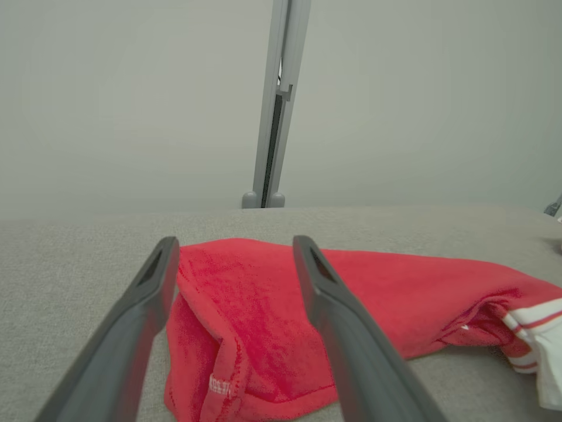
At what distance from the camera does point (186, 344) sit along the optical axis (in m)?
0.18

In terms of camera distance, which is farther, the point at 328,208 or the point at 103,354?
the point at 328,208

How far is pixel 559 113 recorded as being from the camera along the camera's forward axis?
89.4 cm

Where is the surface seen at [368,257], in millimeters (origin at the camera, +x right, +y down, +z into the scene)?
(78, 42, 267)

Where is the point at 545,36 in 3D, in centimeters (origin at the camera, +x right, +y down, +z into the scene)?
(65.1, -43.1, 75.8)

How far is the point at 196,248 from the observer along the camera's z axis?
0.23 meters

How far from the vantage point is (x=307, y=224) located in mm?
405

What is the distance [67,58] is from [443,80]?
32.93 inches

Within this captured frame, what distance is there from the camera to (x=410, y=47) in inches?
26.99

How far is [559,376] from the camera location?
0.19 m

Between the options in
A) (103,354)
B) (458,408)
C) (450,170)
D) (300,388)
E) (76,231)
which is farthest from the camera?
(450,170)

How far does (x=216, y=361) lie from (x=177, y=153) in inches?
22.81

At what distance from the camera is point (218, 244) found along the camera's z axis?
238mm

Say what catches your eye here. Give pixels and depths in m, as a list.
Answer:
- garment (396, 299): 0.233 m

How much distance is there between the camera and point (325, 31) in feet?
2.04

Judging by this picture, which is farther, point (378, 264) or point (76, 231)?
point (76, 231)

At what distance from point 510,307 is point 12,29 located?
2.621 feet

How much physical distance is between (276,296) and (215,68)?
1.782 feet
